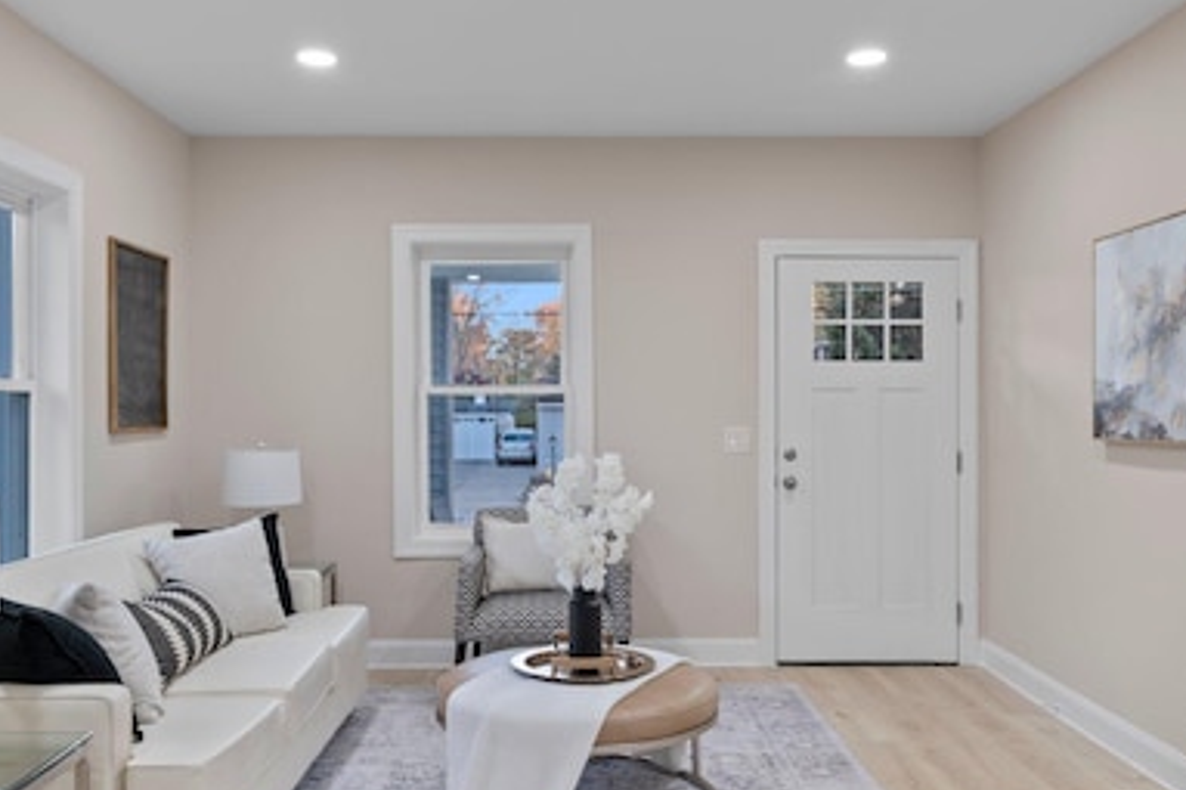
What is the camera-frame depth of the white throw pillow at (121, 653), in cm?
266.8
